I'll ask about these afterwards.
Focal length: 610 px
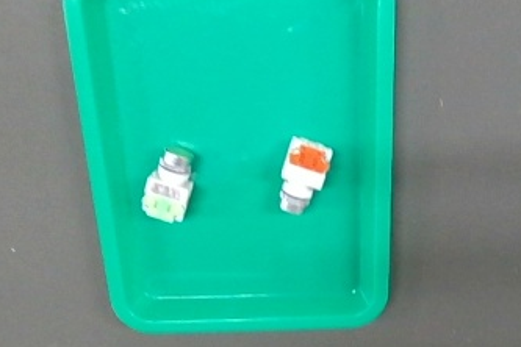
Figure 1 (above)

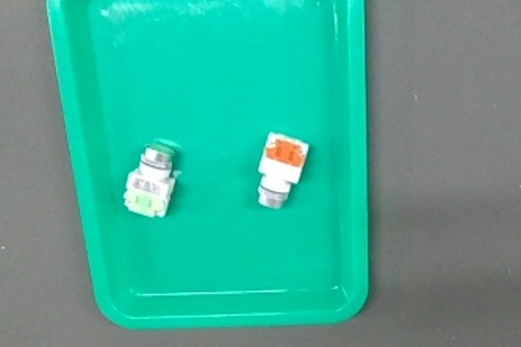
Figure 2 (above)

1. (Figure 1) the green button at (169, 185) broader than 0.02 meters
Yes.
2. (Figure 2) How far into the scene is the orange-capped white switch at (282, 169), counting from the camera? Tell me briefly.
Somewhere near 0.547 meters.
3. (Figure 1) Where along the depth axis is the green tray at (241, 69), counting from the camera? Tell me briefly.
Looks like 0.525 meters.
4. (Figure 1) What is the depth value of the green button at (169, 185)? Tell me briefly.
It's about 0.537 meters away.
